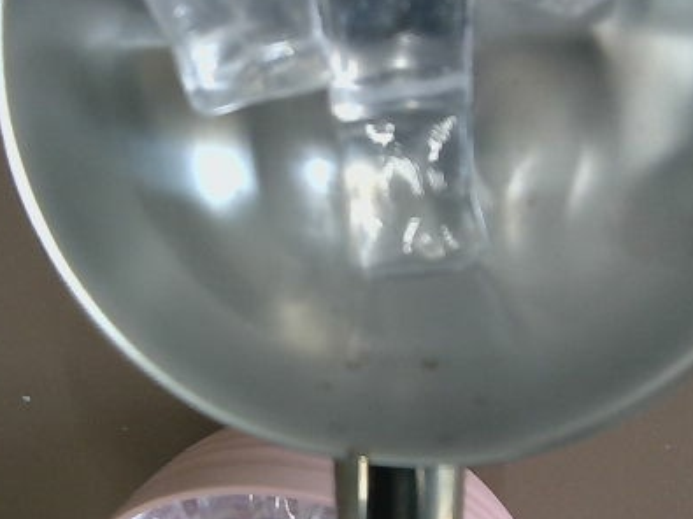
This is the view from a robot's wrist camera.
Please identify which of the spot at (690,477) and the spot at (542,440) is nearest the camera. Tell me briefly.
The spot at (542,440) is nearer.
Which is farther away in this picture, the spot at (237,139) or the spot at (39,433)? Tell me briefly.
It's the spot at (39,433).
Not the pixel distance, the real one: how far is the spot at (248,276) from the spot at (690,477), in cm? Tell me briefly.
Roughly 31.3 cm in a straight line.
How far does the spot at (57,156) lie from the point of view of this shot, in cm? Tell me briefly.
It's roughly 9.4 cm from the lens.
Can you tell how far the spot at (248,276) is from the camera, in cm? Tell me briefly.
Depth: 9.6 cm.
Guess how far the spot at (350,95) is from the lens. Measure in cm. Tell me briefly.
9.3 cm.
